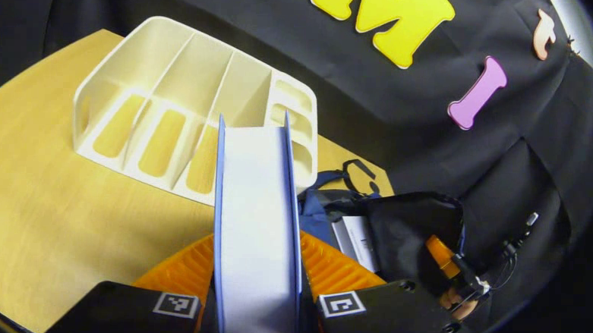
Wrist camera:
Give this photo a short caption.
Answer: Gripper at work near a cream tray
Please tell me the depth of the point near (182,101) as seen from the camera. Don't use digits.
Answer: Forty-three centimetres.
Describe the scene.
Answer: A gripper with orange fingers and black-and-white markers is over a light wooden table, with a long white and blue object upright between its fingers. A cream tray with several compartments sits on the table. Behind it is black fabric with colourful letter shapes, and some dark items and cables lie to the right.
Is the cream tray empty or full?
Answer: The cream tray is empty.
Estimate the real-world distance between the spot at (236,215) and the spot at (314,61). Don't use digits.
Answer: Fifty-six centimetres.
